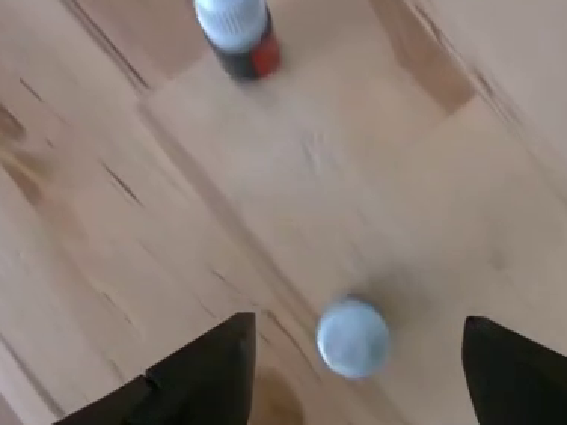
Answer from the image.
The white cap near [353, 329] is where the bottle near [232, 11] has to end up. Which way does it move, left or right? -> right
The bottle is the goal: which vertical direction on screen gets the white cap near [353, 329] there? -> up
If the camera-carrying gripper advances 0.063 m, do the fingertips travel past the point even with the bottle? Answer yes or no. -> yes
